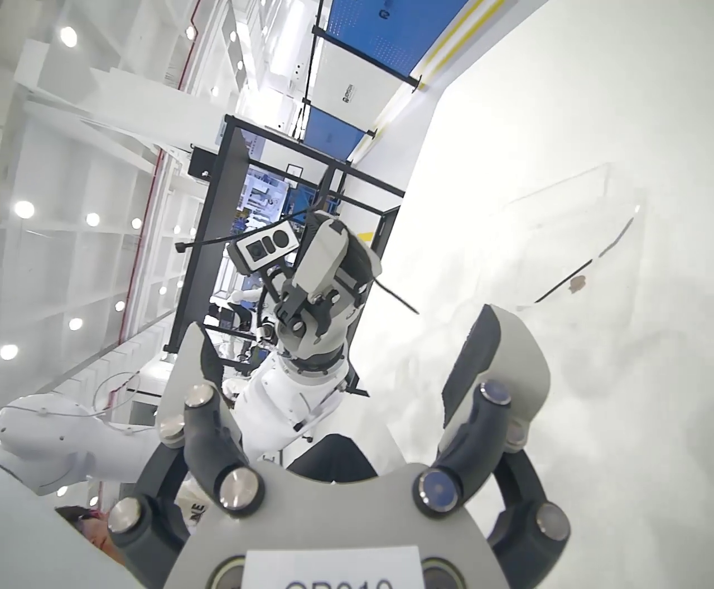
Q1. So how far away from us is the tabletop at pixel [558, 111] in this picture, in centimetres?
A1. 25.0

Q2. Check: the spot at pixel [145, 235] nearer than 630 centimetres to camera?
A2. Yep

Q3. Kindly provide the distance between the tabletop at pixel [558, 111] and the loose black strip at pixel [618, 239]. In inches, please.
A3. 6.6

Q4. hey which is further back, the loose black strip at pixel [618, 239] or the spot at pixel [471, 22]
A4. spot at pixel [471, 22]

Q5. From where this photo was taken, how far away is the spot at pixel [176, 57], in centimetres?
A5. 346.5

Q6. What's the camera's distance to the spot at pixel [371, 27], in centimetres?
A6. 242.3

